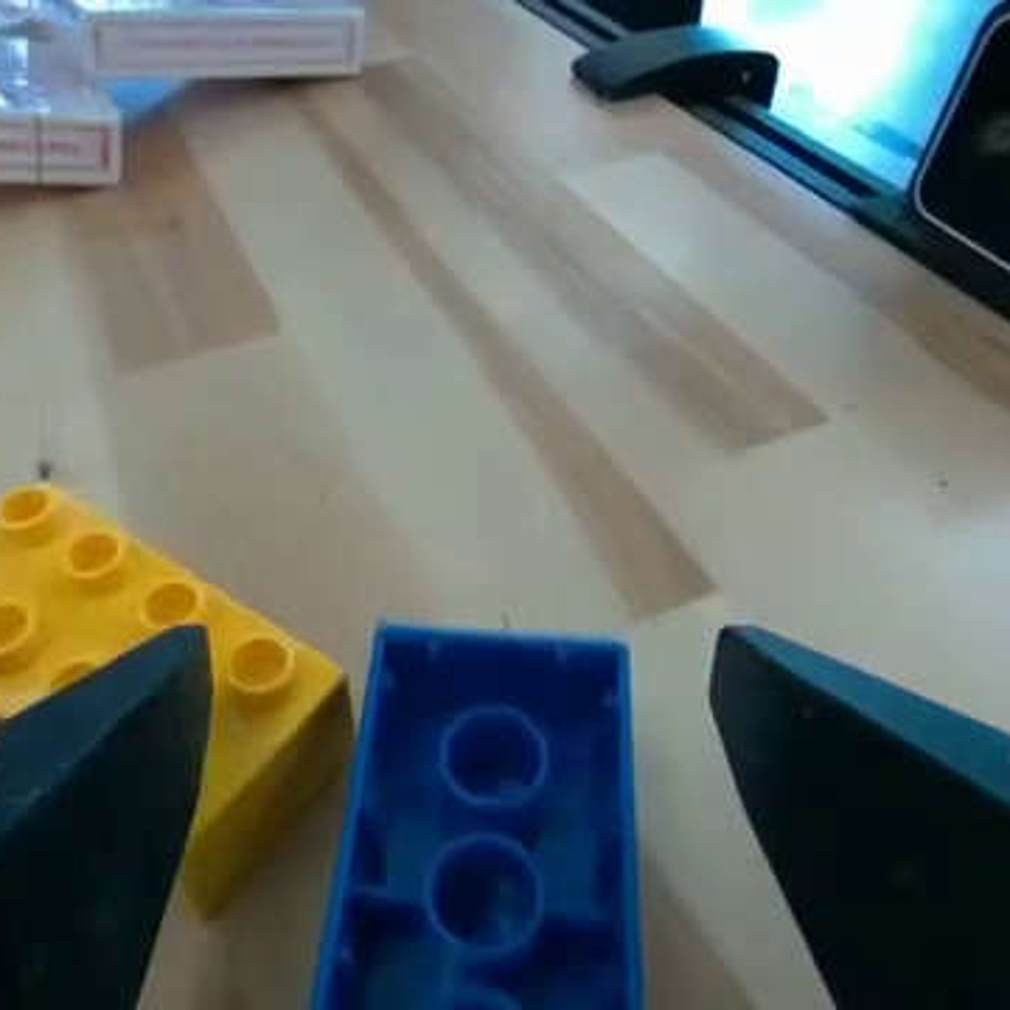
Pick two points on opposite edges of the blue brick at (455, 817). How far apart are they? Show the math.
True size ≈ 3.1 cm
Endpoints: (346, 817), (632, 817)
Size in the image = 632 - 346 = 286 px
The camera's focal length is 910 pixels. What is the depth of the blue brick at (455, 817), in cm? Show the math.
Distance from the camera = focal length × true size / size in the image = 910 × 3.1 / 286 = 9.9 cm
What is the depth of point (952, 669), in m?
0.14
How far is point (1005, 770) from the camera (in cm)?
6.9
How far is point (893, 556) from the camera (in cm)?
15.2
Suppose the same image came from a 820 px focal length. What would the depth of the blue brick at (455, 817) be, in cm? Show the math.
Distance from the camera = focal length × true size / size in the image = 820 × 3.1 / 286 = 8.9 cm
